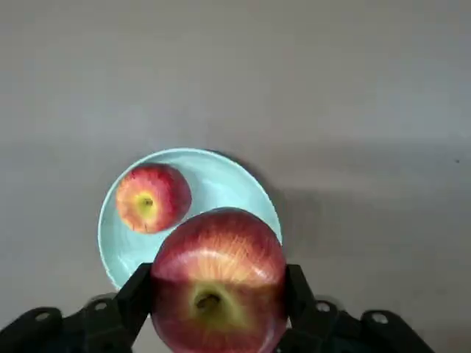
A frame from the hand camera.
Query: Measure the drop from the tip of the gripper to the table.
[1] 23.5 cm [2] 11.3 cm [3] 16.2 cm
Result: 3
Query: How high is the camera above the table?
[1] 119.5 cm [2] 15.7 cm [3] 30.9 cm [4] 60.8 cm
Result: 3
